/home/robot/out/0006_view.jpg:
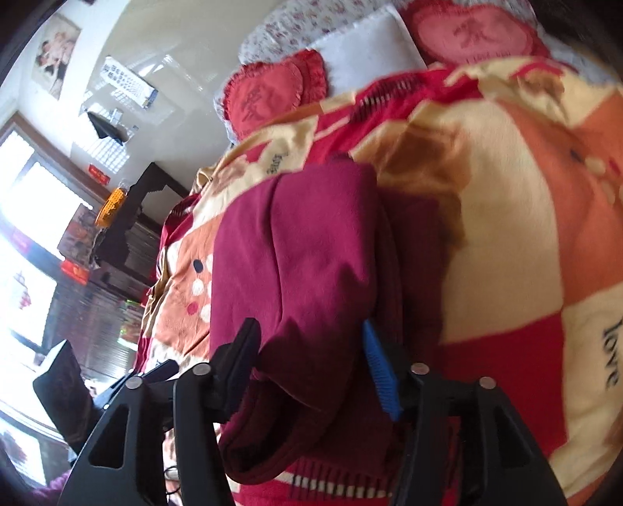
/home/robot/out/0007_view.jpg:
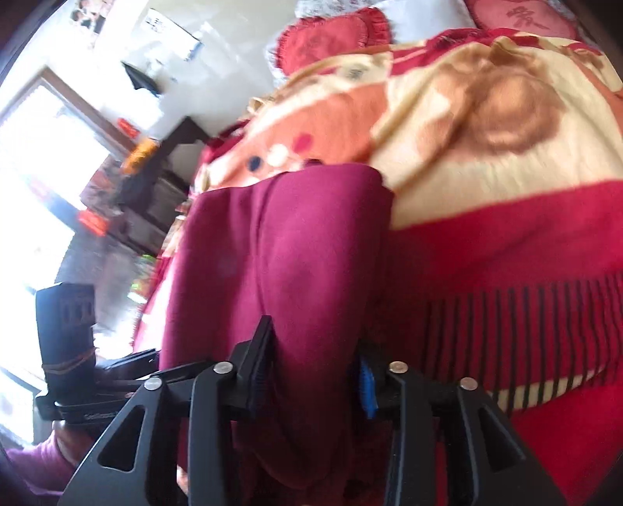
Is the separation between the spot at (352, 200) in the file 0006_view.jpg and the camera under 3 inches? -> nope
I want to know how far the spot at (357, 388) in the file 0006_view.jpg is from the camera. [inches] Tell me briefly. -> About 4.3 inches.
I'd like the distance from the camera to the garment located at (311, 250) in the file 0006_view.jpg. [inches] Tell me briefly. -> About 5.3 inches.
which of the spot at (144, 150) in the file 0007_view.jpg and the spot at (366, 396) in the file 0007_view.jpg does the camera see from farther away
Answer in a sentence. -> The spot at (144, 150) in the file 0007_view.jpg lies farther out.
